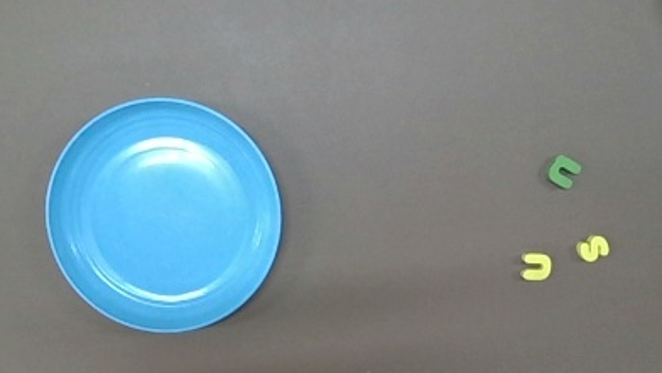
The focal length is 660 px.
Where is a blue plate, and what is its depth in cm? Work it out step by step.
Position in the image: (164, 216)
Endpoints: (46, 215), (279, 215)
Size in the image = 279 - 46 = 233 px
True size: about 19.7 cm
Distance from the camera = focal length * true size / size in the image = 660 * 19.7 / 233 = 55.8 cm
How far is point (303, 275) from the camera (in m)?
0.582
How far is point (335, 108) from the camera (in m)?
0.557
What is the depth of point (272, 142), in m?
0.562
